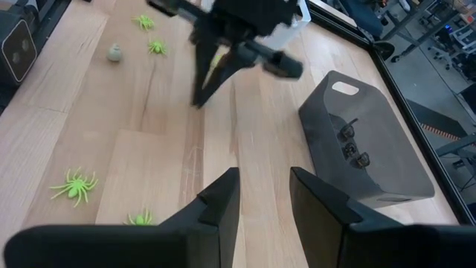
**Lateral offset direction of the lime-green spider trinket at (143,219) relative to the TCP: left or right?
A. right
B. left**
B

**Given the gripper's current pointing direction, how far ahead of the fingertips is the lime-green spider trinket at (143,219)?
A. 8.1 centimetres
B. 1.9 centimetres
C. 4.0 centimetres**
A

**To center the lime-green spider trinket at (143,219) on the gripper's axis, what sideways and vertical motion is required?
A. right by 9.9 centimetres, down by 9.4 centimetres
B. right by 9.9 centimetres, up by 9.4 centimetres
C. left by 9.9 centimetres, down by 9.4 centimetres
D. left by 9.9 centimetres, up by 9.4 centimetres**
C

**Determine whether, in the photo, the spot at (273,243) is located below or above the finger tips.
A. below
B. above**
A

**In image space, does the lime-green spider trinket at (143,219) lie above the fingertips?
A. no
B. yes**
A

